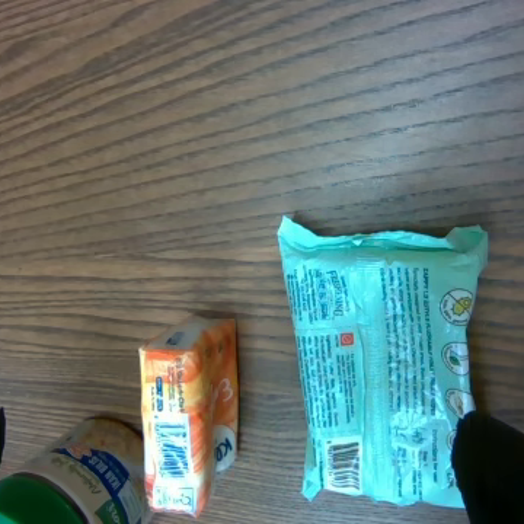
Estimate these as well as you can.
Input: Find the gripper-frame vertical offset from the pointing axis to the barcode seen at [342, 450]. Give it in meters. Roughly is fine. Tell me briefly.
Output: Move 0.08 m down.
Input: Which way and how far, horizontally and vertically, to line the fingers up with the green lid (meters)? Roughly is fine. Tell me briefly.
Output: Shift 0.09 m left and 0.10 m down.
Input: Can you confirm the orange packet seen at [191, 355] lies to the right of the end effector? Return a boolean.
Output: false
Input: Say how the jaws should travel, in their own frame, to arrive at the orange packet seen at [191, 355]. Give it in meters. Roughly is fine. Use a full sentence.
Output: Move the gripper 0.02 m left, 0.04 m down and 0.08 m forward.
